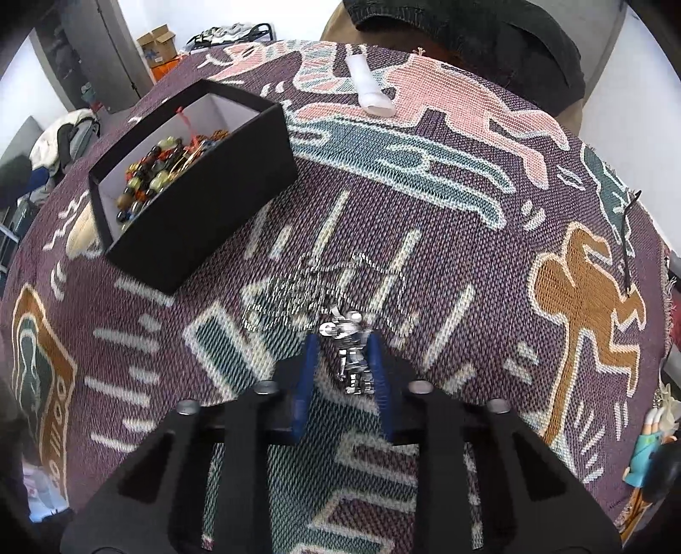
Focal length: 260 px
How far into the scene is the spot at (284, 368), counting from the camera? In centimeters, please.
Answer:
8.8 centimeters
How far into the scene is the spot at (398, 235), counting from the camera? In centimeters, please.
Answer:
14.9 centimeters
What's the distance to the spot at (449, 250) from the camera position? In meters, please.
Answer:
0.146 meters
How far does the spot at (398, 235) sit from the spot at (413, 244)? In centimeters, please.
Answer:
1.0 centimeters
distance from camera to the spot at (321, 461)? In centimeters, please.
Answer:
10.5 centimeters
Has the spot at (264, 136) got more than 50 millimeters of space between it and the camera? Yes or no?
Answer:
yes
